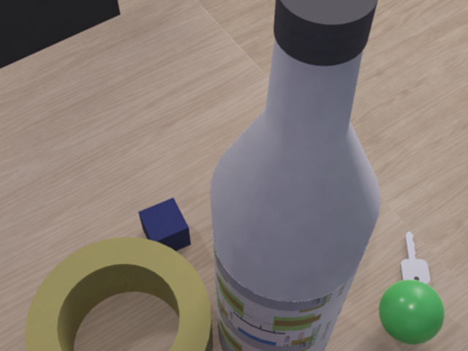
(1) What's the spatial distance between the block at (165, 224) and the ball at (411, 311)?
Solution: Approximately 17.7 cm
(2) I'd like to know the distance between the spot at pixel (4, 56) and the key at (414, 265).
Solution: Approximately 61.6 cm
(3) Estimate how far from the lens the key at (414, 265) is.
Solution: Approximately 46.0 cm
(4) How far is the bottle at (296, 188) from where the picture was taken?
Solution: Approximately 23.7 cm
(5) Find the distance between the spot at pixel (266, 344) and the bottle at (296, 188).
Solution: Approximately 14.1 cm
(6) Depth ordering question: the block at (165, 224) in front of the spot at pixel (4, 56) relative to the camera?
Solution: Yes
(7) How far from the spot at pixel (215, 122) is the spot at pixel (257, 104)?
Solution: Approximately 4.1 cm
